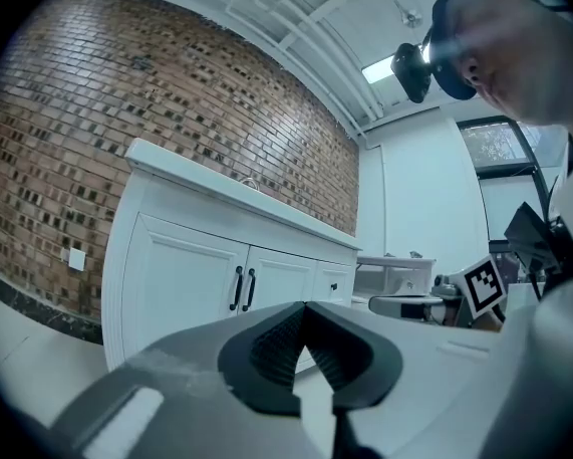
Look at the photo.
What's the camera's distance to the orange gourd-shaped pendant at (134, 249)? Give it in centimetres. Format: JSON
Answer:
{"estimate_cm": null}
How far is pixel (242, 215) away from the handles at (239, 287)? Give it in centimetres. Format: JSON
Answer:
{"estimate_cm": 20.4}
